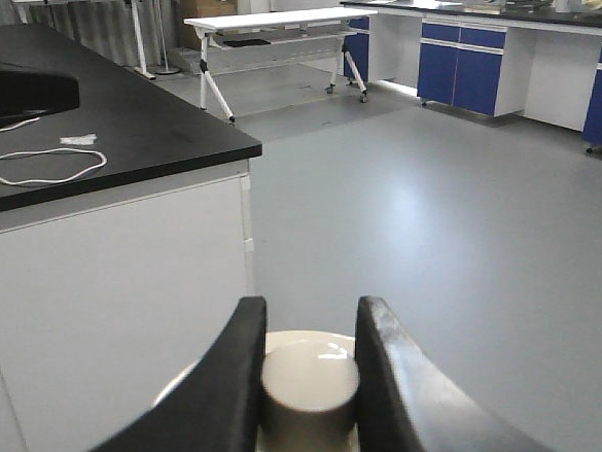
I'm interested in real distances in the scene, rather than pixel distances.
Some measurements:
I'm wondering how far the point at <267, 418> is from the point at <510, 256>. Roughly is fine.
2.2 m

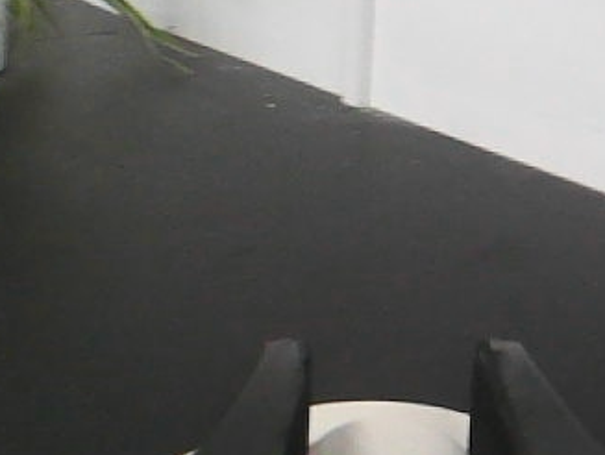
I'm wondering how far the point at <91, 67> is from the point at <254, 191>. Roughly is fine.
0.4 m

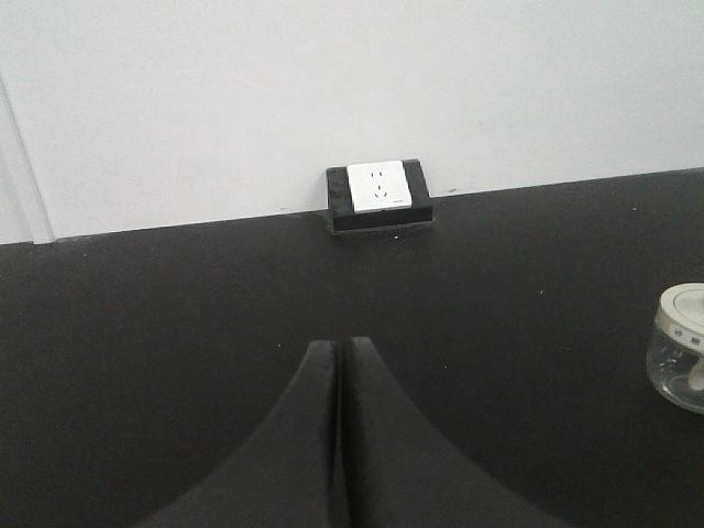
I'm wondering how far the point at <546, 97> is from the point at <638, 193>. Roughly is fine.
0.2 m

